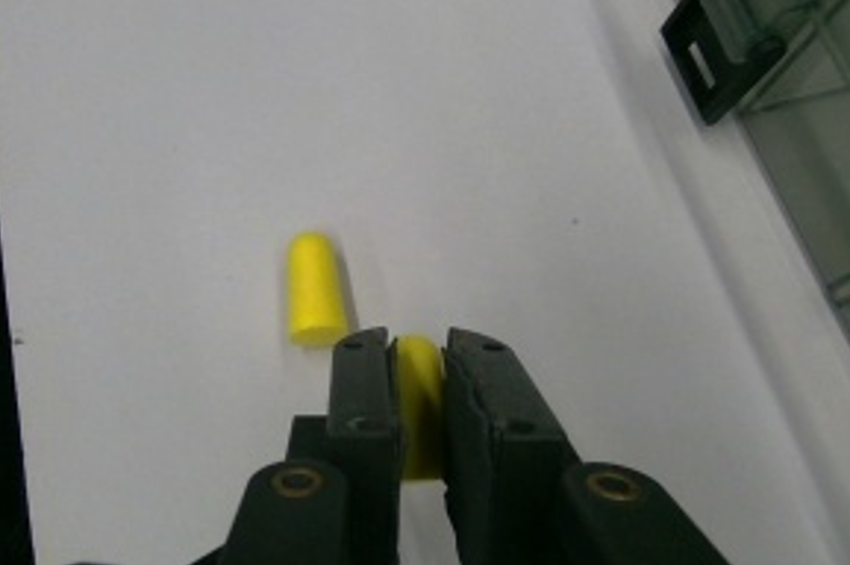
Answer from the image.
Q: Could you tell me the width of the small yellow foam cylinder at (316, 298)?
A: 0.4 in
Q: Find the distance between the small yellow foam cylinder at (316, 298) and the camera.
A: 5.2 in
